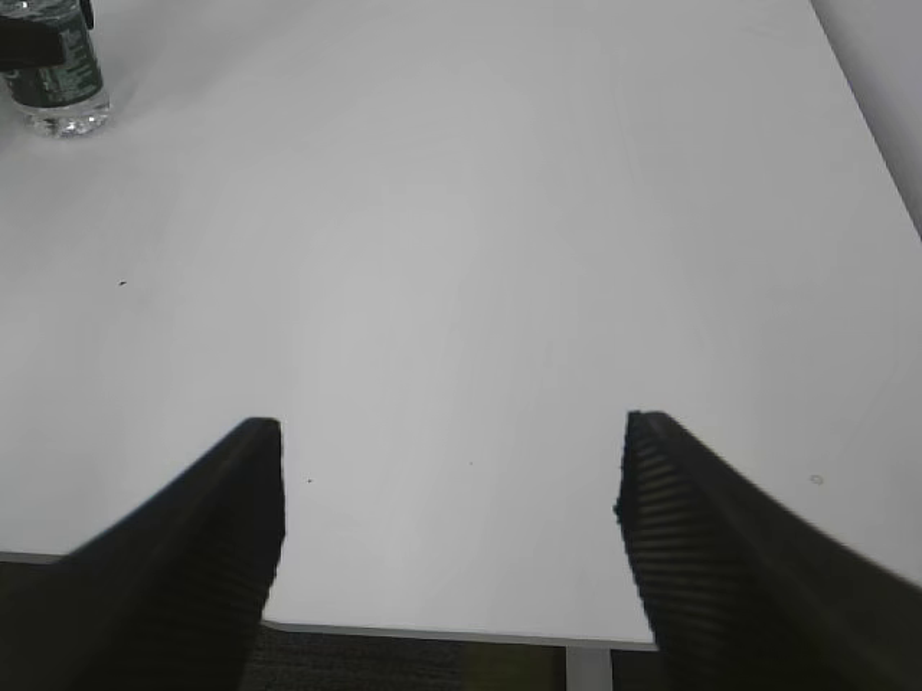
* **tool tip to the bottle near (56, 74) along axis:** 37.7 centimeters.
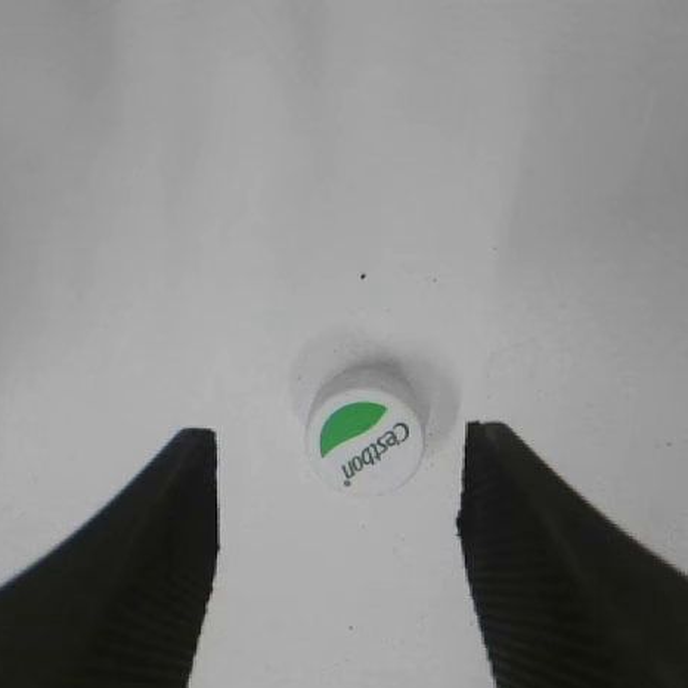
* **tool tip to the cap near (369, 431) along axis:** 5.4 centimeters.
